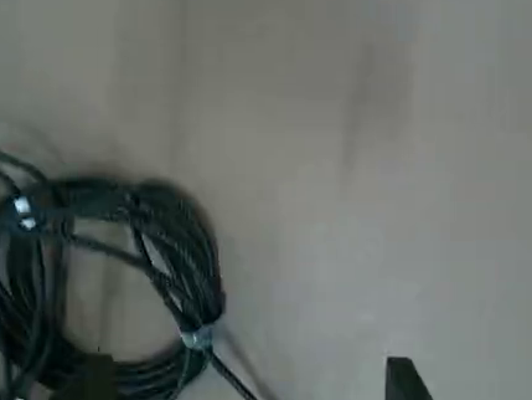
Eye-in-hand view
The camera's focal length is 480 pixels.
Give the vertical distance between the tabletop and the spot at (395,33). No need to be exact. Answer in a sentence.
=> It's 0 in up.
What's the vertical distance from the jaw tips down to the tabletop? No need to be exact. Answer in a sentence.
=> The tips are 5 in up.
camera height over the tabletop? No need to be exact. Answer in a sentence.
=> The camera is at 10 in.
